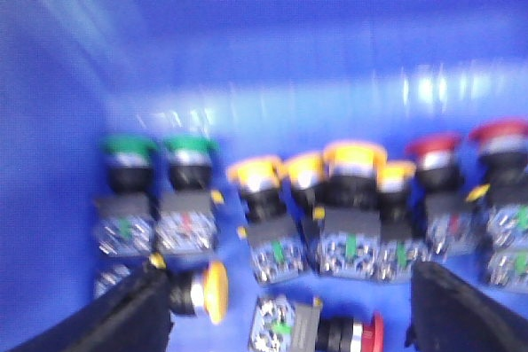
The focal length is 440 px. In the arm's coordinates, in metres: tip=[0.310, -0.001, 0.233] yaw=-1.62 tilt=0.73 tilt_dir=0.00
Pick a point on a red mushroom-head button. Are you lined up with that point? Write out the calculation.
Red mushroom-head button: at (373, 344)
Going straight down, the gripper lands at: (284, 345)
Error right in the image ≈ 0.053 m
Error up in the image ≈ 0.002 m
Image right, in the arm's axes = (cos(yaw), sin(yaw)) = (cos(-1.62), sin(-1.62)) = (-0.049, -0.999)
Image up, in the arm's axes = (-sin(yaw), cos(yaw)) = (0.999, -0.049)
Move = error right × image right + error up × image up = 0.053 × (-0.049, -0.999) + 0.002 × (0.999, -0.049) = (-0.001, -0.053) m
Target = tip + move = (0.310, -0.001) + (-0.001, -0.053) = (0.309, -0.054) m
Distance to move = √((-0.001)² + (-0.053)²) = 0.053 m
Lined up (within 0.02 m)? 0.053 ≥ 0.02, so no
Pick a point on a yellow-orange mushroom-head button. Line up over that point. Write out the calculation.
Yellow-orange mushroom-head button: at (215, 291)
Going straight down, the gripper lands at: (284, 345)
Error right in the image ≈ -0.042 m
Error up in the image ≈ 0.029 m
Image right, in the arm's axes = (cos(yaw), sin(yaw)) = (cos(-1.62), sin(-1.62)) = (-0.049, -0.999)
Image up, in the arm's axes = (-sin(yaw), cos(yaw)) = (0.999, -0.049)
Move = error right × image right + error up × image up = -0.042 × (-0.049, -0.999) + 0.029 × (0.999, -0.049) = (0.031, 0.041) m
Target = tip + move = (0.310, -0.001) + (0.031, 0.041) = (0.341, 0.040) m
Distance to move = √(0.031² + 0.041²) = 0.051 m
Already lined up (within 0.02 m)? 0.051 ≥ 0.02, so no
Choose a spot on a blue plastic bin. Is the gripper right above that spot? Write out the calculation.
Blue plastic bin: at (293, 80)
Going straight down, the gripper lands at: (284, 345)
Error right in the image ≈ 0.001 m
Error up in the image ≈ 0.168 m
Image right, in the arm's axes = (cos(yaw), sin(yaw)) = (cos(-1.62), sin(-1.62)) = (-0.049, -0.999)
Image up, in the arm's axes = (-sin(yaw), cos(yaw)) = (0.999, -0.049)
Move = error right × image right + error up × image up = 0.001 × (-0.049, -0.999) + 0.168 × (0.999, -0.049) = (0.168, -0.009) m
Target = tip + move = (0.310, -0.001) + (0.168, -0.009) = (0.478, -0.010) m
Distance to move = √(0.168² + (-0.009)²) = 0.168 m
Lined up (within 0.02 m)? 0.168 ≥ 0.02, so no
